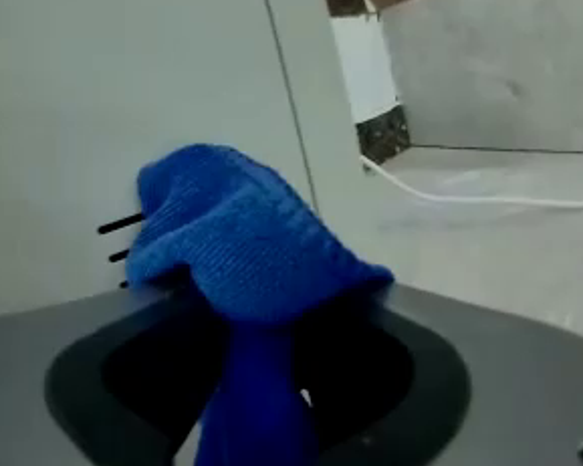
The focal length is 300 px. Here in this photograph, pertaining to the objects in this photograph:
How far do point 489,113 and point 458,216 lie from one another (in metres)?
0.262

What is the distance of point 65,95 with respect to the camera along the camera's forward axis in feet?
0.243

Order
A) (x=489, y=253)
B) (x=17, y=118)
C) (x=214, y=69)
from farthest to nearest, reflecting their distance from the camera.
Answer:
(x=489, y=253) → (x=214, y=69) → (x=17, y=118)

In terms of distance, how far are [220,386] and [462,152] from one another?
22.49 inches

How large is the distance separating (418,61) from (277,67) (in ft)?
1.793

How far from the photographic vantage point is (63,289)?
3.66 inches

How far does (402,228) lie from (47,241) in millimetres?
347

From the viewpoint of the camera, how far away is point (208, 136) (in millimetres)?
103

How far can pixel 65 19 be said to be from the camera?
65 millimetres

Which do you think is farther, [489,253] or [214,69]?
[489,253]

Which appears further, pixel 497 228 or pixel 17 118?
pixel 497 228

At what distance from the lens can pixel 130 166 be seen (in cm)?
9.2

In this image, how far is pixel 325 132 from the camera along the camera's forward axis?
12.9 cm

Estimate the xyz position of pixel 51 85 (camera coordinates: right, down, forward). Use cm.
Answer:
(-7.6, -4.1, 7.1)

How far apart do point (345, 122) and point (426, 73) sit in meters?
0.515

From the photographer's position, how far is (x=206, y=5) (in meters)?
0.086

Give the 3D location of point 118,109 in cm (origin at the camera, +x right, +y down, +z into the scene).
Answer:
(-5.7, -3.7, 8.4)

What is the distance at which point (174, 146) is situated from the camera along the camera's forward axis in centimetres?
9.8

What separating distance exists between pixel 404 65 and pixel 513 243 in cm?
43.6

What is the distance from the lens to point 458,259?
290 mm

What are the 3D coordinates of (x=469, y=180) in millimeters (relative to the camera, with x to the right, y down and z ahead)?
(248, -60, 400)

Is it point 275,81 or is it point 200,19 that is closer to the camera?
point 200,19

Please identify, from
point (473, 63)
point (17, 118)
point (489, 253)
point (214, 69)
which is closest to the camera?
point (17, 118)
